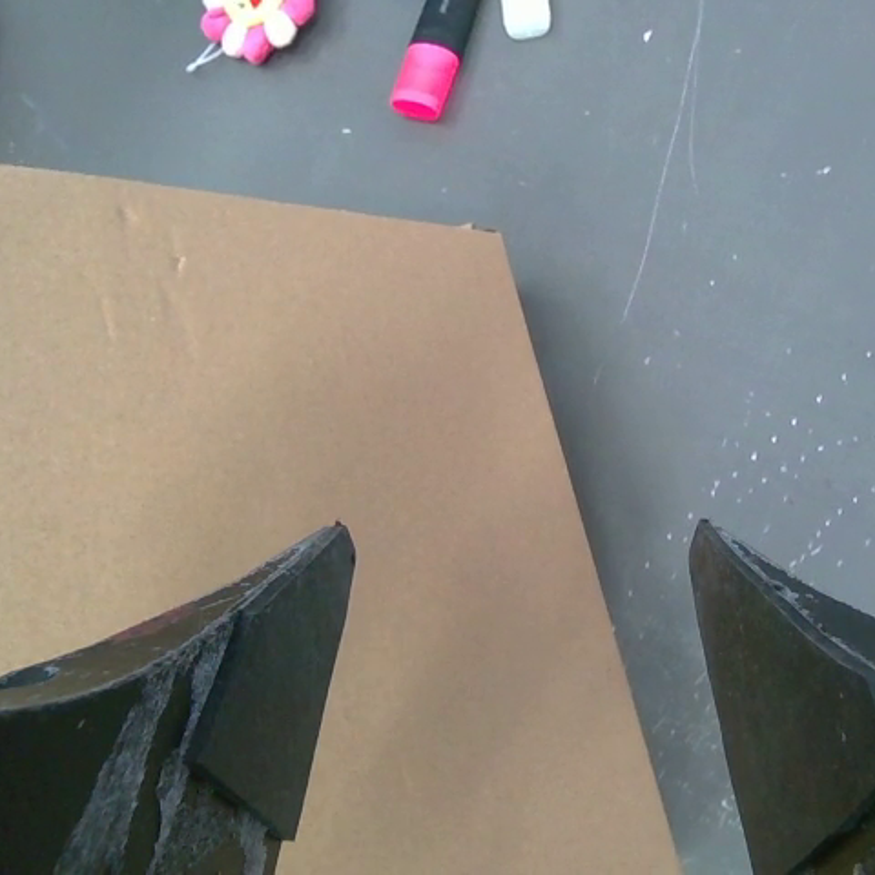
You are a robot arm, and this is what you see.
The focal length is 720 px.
Query: Sideways adjustment for the brown cardboard box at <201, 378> in inches?
Result: left: 3.4 in
Query: Tell me which way, left or right, the TCP should go for the marker at <443, 28>.
Result: left
Query: How much more must the gripper move forward for its fingers to be level with the brown cardboard box in inches?
Result: 2.2 in
Query: Distance the end effector must still advance to draw level with the marker at <443, 28> in inches?
Result: 11.9 in
